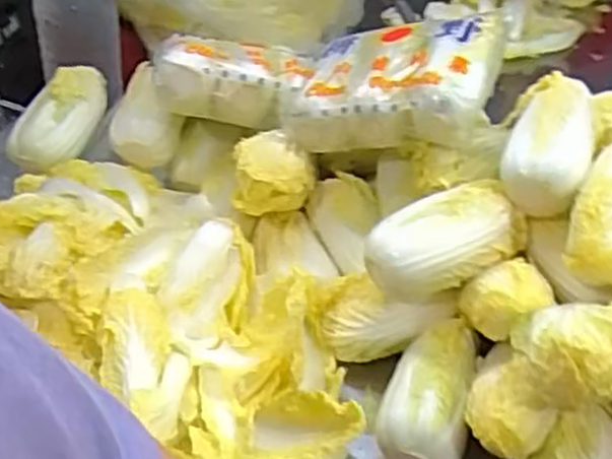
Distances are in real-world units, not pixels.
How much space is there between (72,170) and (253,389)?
0.296 metres

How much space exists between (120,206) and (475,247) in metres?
0.326

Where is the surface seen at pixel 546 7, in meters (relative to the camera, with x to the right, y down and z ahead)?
(0.375, -0.346, 1.208)

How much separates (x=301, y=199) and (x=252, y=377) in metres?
0.187

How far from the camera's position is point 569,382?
51.4 centimetres

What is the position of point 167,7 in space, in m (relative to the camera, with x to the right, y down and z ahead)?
(-0.172, -0.277, 0.990)

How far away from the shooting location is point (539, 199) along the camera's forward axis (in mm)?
646

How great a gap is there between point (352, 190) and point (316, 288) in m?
0.126

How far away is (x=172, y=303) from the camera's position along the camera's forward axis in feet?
2.251

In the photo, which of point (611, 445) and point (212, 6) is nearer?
point (611, 445)

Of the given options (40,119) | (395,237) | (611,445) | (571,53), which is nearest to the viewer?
(611,445)

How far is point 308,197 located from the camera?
29.75 inches

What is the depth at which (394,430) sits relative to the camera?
0.597 m

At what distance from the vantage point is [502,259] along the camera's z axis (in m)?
0.643

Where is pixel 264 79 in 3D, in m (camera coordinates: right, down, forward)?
(-0.040, -0.146, 0.767)

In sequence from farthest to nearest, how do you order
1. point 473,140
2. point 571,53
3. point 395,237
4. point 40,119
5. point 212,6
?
point 571,53, point 212,6, point 40,119, point 473,140, point 395,237

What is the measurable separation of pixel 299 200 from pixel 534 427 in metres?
0.304

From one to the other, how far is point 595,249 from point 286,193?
27.8 centimetres

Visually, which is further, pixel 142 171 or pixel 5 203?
pixel 142 171

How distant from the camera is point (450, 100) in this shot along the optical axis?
64.4cm

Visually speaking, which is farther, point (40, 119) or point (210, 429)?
point (40, 119)

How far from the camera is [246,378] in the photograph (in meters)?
0.646

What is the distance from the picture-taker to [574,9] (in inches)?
47.95
